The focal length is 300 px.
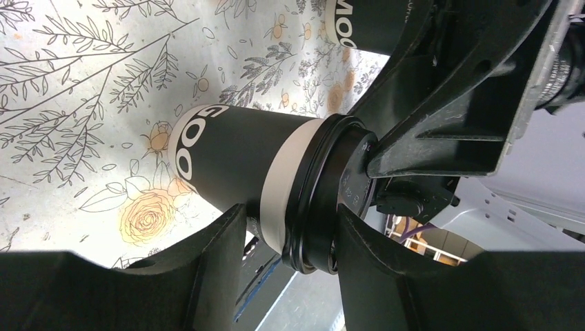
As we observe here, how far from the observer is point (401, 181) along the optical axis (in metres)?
0.364

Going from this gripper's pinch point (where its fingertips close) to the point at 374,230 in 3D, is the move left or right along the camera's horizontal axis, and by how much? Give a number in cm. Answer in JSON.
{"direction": "right", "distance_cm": 3.0}

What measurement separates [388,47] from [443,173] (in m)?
0.161

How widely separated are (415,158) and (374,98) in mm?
51

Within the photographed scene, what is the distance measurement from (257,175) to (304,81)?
0.615ft

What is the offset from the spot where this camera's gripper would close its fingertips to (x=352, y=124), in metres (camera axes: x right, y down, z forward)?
(0.032, -0.041, 0.002)

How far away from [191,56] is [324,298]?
0.507 m

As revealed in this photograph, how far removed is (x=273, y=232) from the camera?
0.141 m

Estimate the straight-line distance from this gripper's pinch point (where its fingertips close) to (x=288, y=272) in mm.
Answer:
276

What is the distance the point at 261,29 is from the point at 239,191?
0.484ft

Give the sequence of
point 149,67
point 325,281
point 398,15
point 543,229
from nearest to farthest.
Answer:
point 149,67 < point 398,15 < point 543,229 < point 325,281

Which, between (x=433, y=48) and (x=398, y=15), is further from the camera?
(x=398, y=15)

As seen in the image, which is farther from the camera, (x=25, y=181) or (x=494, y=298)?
(x=25, y=181)

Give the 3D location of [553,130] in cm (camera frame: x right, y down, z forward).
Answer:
(50.3, -7.4, 56.8)

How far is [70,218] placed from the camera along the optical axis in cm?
15.8

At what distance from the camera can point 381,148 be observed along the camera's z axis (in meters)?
0.165

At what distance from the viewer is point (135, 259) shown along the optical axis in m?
0.199

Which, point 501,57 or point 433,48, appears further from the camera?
point 433,48

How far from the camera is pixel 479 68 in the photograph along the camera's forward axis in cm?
15.0

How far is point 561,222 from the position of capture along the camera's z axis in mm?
606

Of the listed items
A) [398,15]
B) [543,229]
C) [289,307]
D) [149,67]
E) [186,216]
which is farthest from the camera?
[289,307]

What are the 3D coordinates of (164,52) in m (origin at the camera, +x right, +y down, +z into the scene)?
(-0.077, -0.069, 0.175)

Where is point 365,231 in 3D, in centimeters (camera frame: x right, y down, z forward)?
(2.5, 2.2, 10.2)

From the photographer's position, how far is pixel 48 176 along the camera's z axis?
0.145 metres

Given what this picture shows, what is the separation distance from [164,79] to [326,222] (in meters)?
0.131

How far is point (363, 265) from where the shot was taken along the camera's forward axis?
0.271ft

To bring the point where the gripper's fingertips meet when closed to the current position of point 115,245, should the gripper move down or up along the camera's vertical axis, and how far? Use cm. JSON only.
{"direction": "down", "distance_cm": 2.9}
